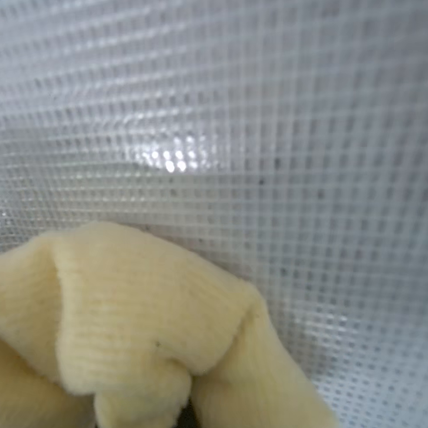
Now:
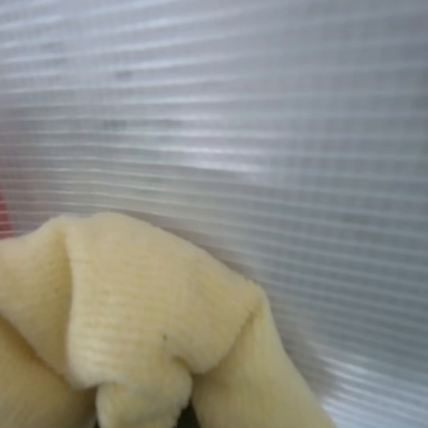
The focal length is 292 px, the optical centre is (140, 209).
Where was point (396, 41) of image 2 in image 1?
[109, 161]
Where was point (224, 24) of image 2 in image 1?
[18, 145]
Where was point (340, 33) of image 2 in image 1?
[80, 155]
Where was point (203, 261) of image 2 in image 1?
moved
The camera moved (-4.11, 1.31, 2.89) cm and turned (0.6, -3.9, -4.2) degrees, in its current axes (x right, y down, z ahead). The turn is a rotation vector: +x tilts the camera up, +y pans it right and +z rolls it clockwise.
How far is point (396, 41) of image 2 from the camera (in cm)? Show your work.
Same point in image 1: (109, 161)
Lens distortion: small, but non-square pixels can throw off triangulation
Depth ~ 4.4 cm
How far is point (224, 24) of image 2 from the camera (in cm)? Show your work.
Same point in image 1: (18, 145)
Lens distortion: small, but non-square pixels can throw off triangulation
Depth ~ 5.2 cm
